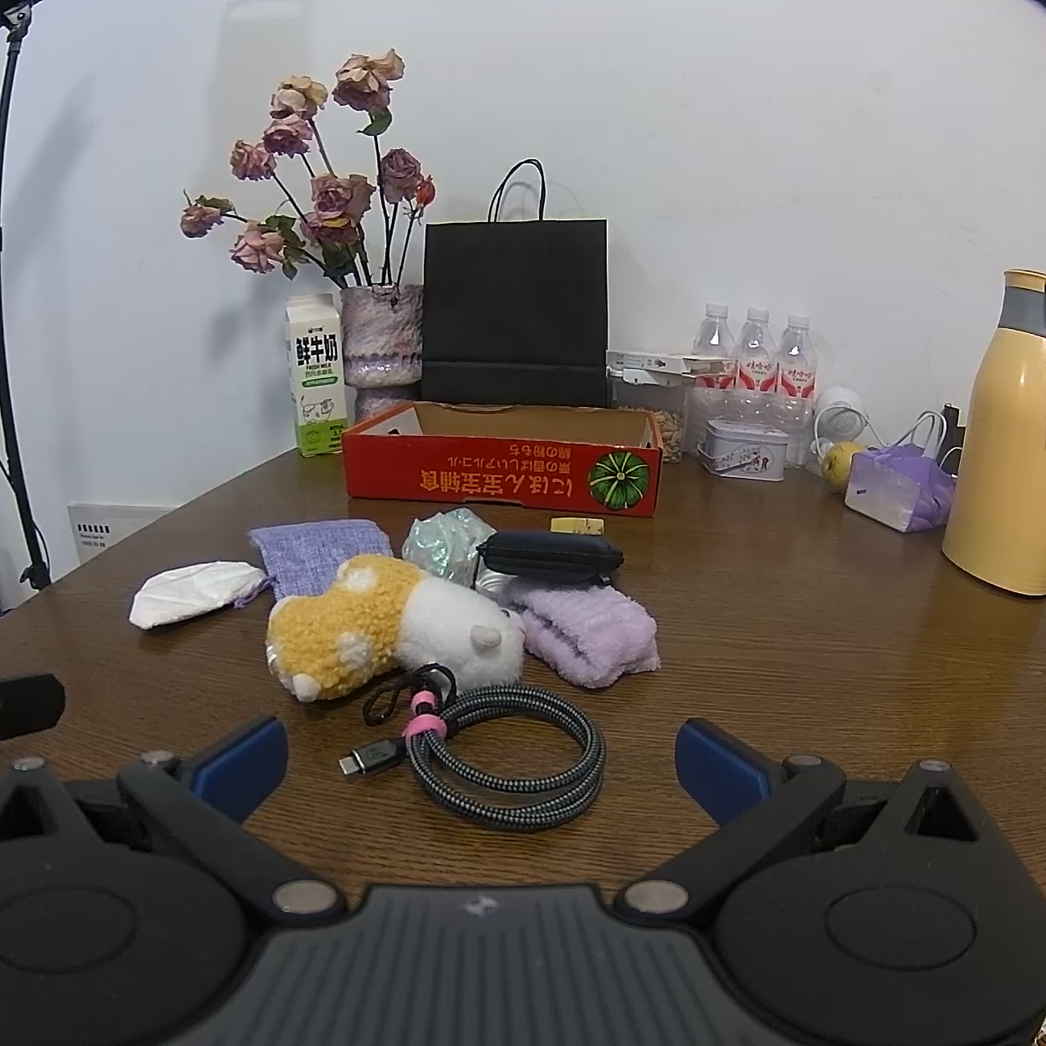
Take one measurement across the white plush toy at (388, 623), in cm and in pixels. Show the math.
Physical span ≈ 12.9 cm
Opposite edges: (267, 632), (512, 615)
Span in the image = √((512 - 267)² + (632 - 615)²) = 246 px
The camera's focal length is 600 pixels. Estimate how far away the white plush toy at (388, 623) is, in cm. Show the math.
Distance = focal length · physical span / span in the image = 600 · 12.9 / 246 = 31.5 cm
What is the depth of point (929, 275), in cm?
63.9
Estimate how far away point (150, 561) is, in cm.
49.7
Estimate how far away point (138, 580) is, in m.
0.46
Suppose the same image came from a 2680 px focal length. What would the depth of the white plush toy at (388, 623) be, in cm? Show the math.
Distance = focal length · physical span / span in the image = 2680 · 12.9 / 246 = 140.5 cm
